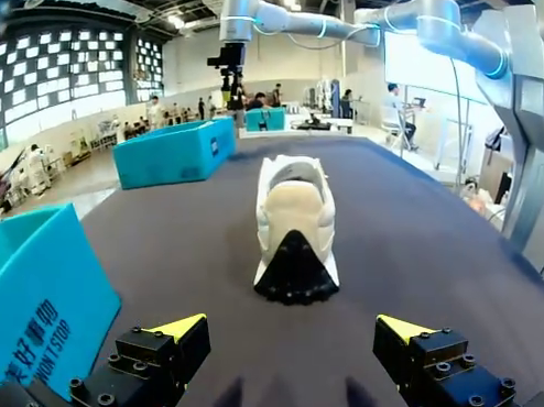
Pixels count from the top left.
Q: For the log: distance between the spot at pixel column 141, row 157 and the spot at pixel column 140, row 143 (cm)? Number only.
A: 4.2
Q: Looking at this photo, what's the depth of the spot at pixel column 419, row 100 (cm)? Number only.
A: 313.7
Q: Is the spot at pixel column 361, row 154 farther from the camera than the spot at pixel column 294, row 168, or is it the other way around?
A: spot at pixel column 361, row 154
